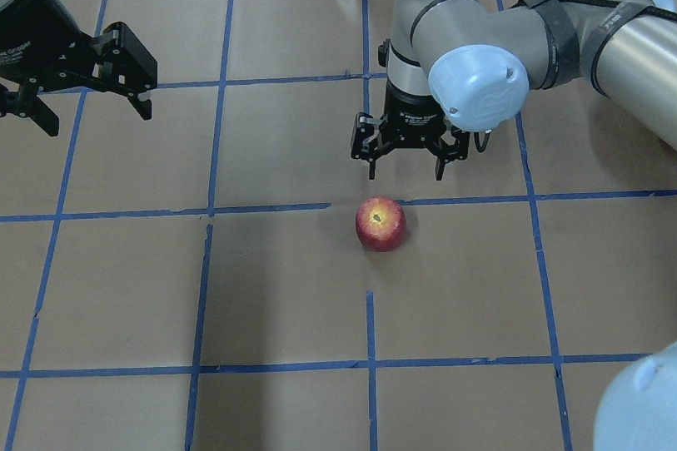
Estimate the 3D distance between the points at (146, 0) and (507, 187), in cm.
74.5
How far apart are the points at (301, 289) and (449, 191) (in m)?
0.267
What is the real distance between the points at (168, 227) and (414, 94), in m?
0.453
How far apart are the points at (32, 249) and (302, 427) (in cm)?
49.5
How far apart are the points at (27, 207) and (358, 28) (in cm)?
61.9
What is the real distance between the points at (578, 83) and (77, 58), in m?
0.766
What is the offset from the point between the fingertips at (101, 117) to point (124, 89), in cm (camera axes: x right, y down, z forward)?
4.2, -1.6, -5.1
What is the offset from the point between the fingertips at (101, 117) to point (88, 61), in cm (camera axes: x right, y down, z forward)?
2.7, -3.2, -8.6
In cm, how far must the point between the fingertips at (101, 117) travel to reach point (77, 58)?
9.9
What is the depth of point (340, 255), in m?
0.853
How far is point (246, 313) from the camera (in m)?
0.828
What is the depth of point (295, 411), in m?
0.767
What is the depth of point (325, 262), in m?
0.847
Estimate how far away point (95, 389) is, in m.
0.794
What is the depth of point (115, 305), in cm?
83.6
